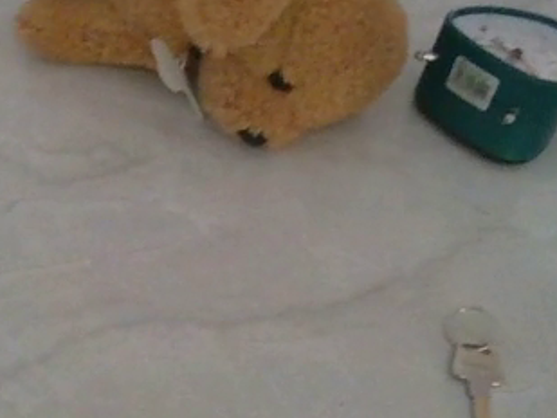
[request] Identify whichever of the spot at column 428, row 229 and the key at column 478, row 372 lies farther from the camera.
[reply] spot at column 428, row 229
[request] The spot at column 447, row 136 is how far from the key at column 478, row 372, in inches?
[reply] 6.8
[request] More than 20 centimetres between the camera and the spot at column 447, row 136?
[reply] Yes.
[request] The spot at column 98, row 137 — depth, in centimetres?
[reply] 42.0
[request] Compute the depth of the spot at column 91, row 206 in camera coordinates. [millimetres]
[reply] 379
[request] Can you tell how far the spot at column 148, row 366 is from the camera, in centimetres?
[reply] 31.4
